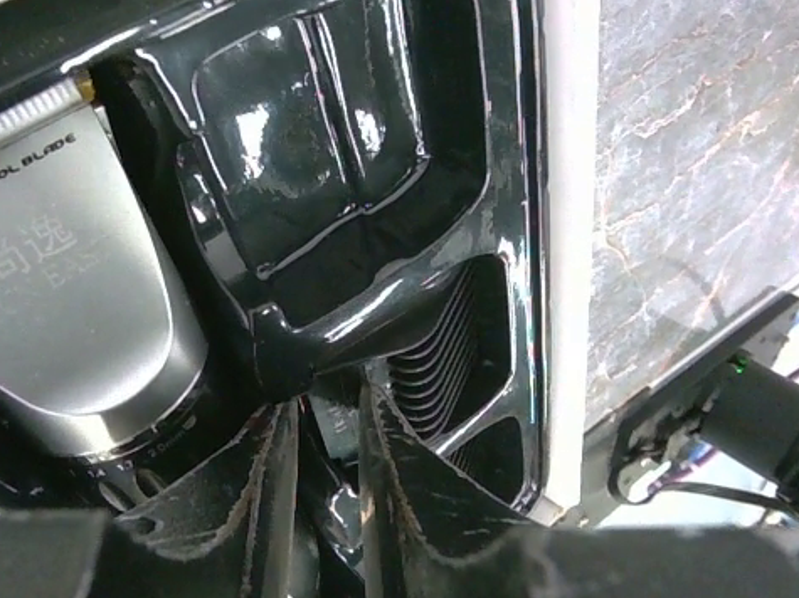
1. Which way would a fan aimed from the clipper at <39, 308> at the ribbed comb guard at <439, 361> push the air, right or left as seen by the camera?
right
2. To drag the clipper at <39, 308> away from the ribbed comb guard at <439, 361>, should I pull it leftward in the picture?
yes
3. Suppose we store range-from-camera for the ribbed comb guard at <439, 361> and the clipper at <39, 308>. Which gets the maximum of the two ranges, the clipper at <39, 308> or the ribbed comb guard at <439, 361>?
the ribbed comb guard
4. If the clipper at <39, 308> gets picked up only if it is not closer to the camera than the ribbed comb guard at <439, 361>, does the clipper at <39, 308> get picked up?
no
